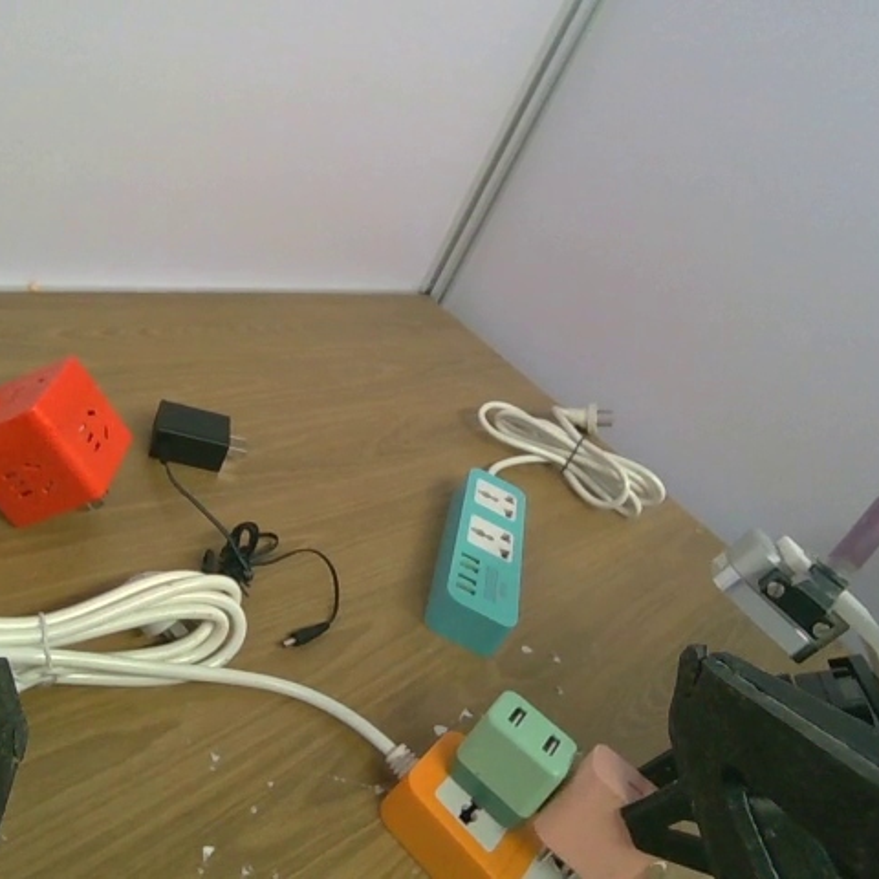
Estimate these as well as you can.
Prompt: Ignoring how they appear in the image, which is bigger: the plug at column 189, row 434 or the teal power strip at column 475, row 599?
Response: teal power strip

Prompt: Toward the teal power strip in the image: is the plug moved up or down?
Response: down

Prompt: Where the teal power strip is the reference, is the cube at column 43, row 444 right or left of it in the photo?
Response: left

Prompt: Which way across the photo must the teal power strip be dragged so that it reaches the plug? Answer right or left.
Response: left

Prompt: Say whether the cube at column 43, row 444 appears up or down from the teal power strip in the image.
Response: up

